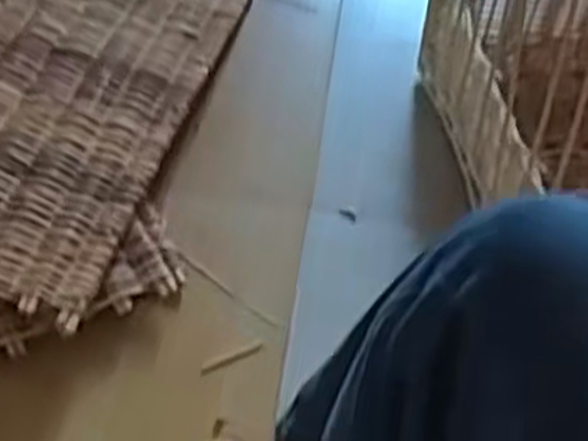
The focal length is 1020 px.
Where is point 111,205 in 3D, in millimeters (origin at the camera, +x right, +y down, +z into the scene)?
(-176, -15, 984)

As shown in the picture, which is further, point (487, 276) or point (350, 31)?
point (350, 31)

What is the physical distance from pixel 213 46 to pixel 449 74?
27.4cm

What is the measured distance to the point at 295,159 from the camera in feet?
3.717

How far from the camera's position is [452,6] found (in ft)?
3.593

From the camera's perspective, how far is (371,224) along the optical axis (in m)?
1.052

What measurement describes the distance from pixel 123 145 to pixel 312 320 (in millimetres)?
262

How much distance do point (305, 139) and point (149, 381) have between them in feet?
1.177

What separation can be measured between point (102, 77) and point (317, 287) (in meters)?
0.319

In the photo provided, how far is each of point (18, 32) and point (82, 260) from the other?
0.332m

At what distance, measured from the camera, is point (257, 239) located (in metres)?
1.054

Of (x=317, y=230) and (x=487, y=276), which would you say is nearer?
(x=487, y=276)

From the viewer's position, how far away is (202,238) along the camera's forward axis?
1.024 meters

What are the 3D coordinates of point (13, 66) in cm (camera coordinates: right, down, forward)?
(-29.9, -16.4, 108.3)

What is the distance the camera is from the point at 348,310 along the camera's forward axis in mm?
1012

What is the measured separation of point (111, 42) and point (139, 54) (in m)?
0.033

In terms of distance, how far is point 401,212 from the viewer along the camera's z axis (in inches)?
41.14

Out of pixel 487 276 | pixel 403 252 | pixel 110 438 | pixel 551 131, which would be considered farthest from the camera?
pixel 551 131

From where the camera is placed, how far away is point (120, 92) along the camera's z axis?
42.61 inches

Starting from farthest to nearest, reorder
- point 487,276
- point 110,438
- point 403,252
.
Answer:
point 403,252
point 110,438
point 487,276

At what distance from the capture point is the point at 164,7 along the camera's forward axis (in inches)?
46.90

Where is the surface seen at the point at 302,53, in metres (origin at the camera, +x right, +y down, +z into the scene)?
(0.010, -0.202, 1.246)
